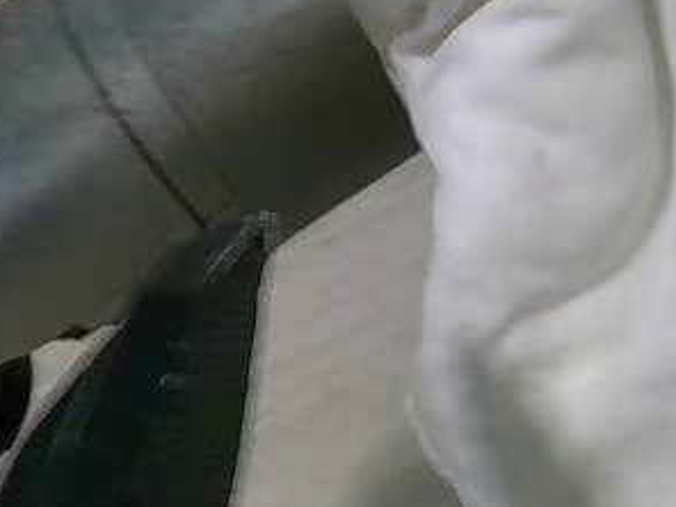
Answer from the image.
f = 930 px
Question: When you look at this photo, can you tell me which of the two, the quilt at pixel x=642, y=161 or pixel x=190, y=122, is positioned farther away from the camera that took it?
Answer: Pixel x=190, y=122.

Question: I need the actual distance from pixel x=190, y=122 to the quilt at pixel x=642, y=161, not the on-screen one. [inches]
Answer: 4.6 inches.

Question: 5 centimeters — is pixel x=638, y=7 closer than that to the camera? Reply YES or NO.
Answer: NO.

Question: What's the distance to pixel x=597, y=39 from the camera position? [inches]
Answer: 4.6 inches.

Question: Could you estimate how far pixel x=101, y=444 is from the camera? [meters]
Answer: 0.078 meters.

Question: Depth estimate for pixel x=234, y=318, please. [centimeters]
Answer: 9.8 centimeters.

